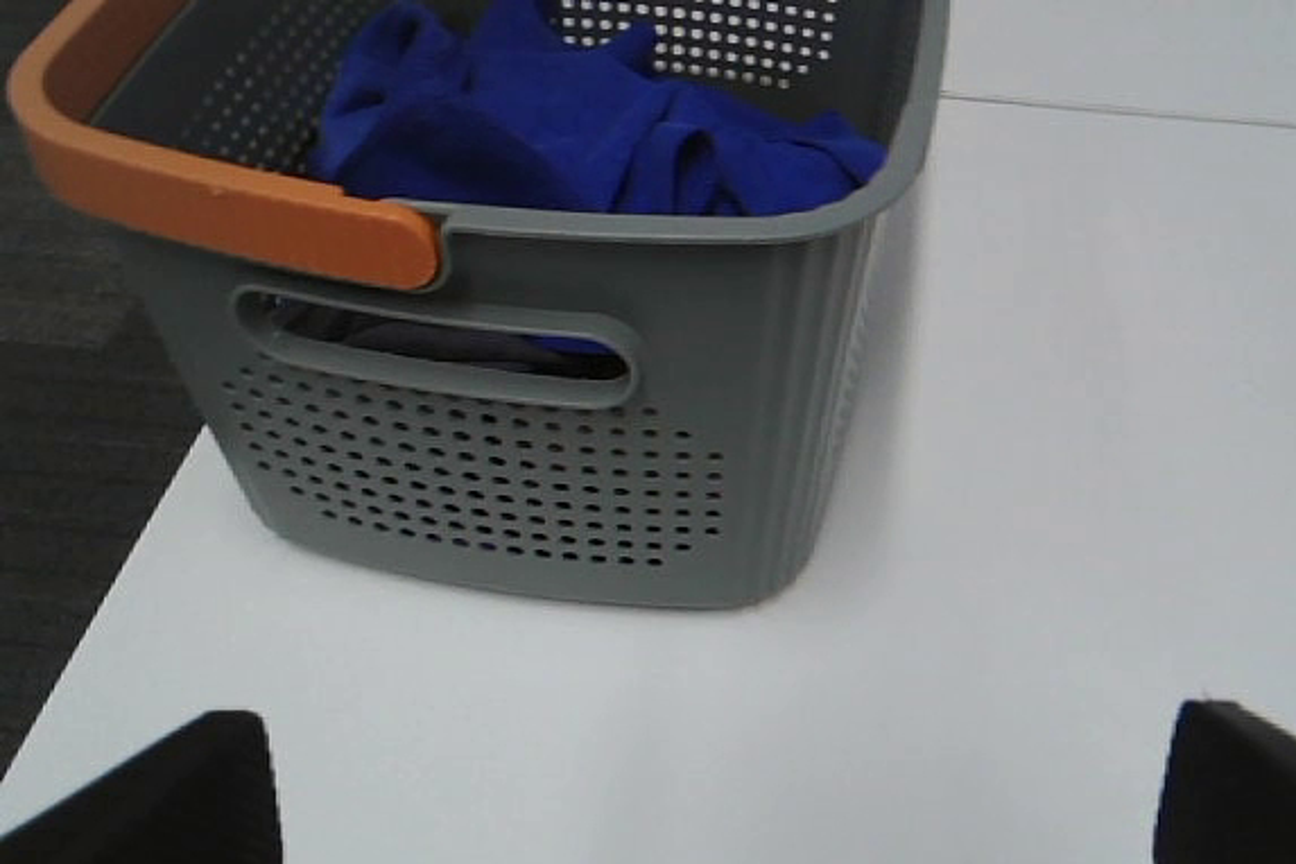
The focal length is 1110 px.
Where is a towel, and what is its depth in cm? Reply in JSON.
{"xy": [577, 125], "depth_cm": 48.2}
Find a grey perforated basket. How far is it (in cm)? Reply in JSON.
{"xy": [568, 462], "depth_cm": 35.9}
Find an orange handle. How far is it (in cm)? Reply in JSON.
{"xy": [216, 193], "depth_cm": 28.7}
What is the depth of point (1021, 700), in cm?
41.2
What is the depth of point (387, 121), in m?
0.401
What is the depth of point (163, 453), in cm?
140.0
